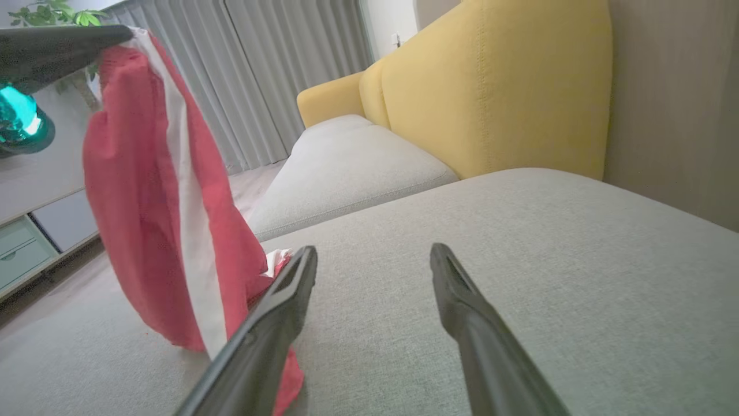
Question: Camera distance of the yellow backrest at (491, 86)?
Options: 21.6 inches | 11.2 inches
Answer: 21.6 inches

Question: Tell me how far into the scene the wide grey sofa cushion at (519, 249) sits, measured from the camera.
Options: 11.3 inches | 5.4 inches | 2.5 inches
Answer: 11.3 inches

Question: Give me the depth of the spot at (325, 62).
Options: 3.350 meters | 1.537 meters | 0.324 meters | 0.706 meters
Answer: 3.350 meters

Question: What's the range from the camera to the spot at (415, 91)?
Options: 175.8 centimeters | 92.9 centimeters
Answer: 92.9 centimeters

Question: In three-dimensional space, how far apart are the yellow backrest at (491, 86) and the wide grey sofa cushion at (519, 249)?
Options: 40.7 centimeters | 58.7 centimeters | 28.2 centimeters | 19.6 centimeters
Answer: 40.7 centimeters

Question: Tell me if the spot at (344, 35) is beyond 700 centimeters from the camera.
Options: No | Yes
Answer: No

